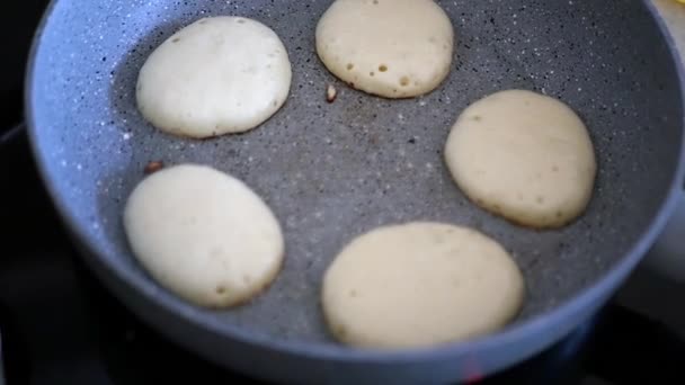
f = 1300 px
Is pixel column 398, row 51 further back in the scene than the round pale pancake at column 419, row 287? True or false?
True.
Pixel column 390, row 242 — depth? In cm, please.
53 cm.
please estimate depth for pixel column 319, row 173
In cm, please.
57 cm.
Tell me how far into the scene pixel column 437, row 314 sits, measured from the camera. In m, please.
0.50 m.
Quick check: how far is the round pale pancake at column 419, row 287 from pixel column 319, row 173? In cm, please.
8 cm.
